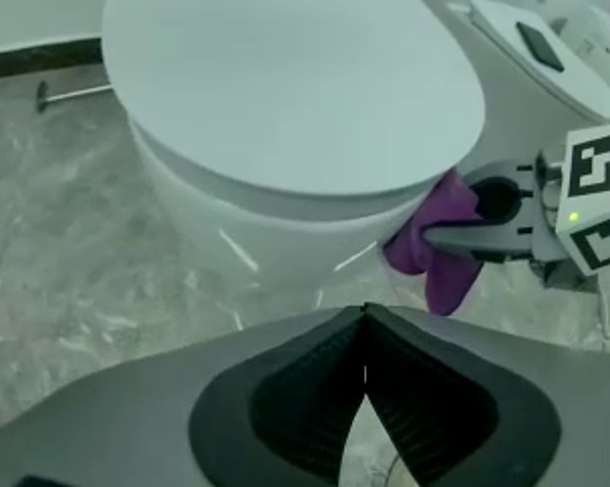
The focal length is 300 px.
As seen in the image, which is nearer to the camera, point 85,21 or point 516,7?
point 516,7

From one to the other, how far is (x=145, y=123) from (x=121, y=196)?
578 mm

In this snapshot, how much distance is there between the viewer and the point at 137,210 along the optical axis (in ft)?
2.14

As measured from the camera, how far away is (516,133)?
0.56m

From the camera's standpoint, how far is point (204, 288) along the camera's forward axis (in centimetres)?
61.4

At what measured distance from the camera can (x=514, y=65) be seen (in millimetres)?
462

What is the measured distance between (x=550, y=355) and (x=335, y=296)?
57.2 centimetres

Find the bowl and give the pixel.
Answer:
(280, 238)

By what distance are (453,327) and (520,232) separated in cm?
16.4

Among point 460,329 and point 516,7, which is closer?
point 460,329

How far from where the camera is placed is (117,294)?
58.1cm

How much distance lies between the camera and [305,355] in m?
0.08

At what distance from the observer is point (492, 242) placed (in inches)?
8.53

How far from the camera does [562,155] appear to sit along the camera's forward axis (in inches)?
6.78

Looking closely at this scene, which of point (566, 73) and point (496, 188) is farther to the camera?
point (566, 73)

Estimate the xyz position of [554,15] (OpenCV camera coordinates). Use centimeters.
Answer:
(132.3, -113.9, 97.1)

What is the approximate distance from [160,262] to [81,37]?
30.04 inches

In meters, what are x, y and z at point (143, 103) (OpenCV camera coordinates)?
(-0.109, -0.085, 0.177)
